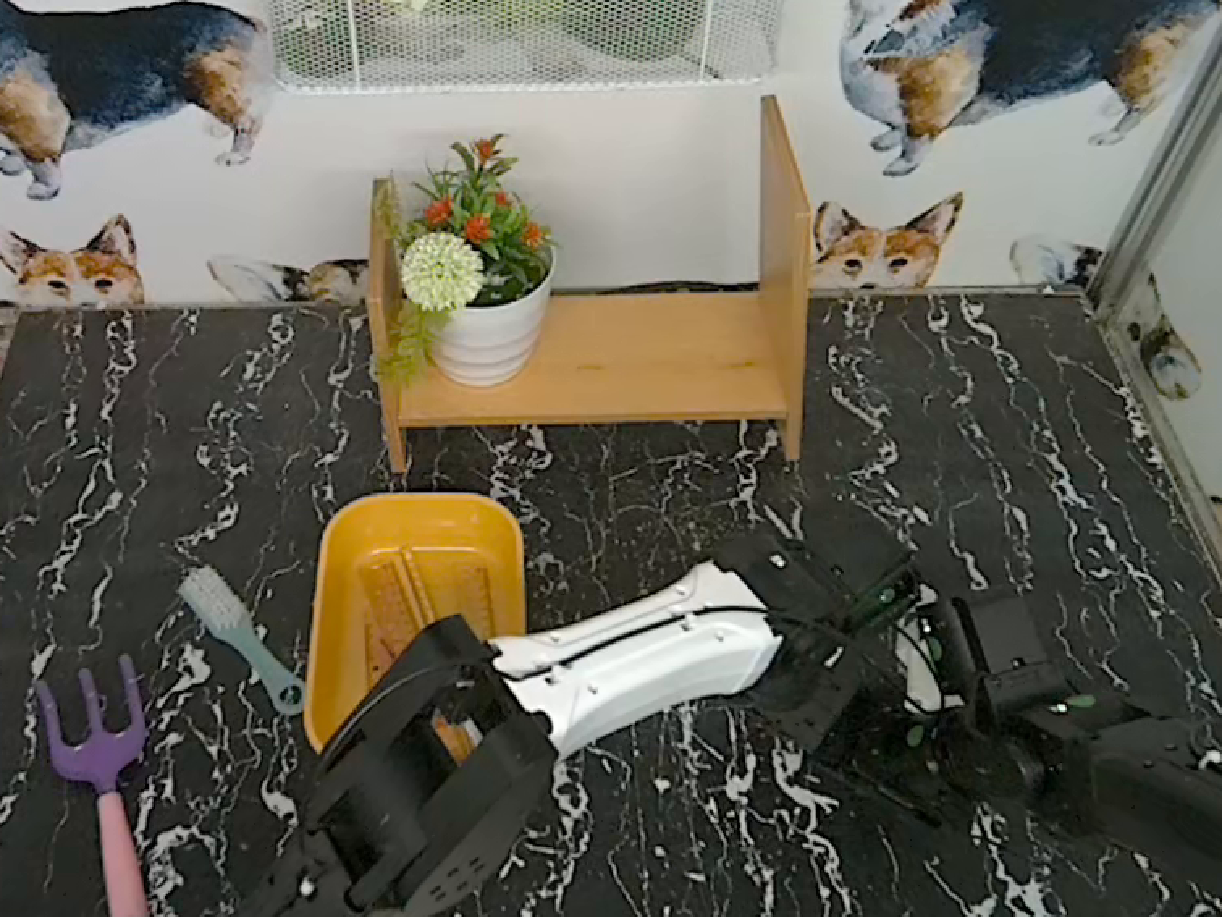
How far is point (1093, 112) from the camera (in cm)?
112.7
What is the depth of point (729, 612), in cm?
68.1
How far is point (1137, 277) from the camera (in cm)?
123.7
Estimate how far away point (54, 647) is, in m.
1.00
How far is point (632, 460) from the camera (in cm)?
111.7
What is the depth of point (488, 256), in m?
0.97
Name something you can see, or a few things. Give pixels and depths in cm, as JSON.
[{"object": "potted flower plant", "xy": [476, 257], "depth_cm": 96.0}, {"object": "wooden shelf", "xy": [446, 356], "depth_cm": 103.2}]
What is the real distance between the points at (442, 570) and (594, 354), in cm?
23.9
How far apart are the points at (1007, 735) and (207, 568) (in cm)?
64.0
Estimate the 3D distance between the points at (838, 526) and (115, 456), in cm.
66.1
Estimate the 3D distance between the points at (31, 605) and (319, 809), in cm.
50.1
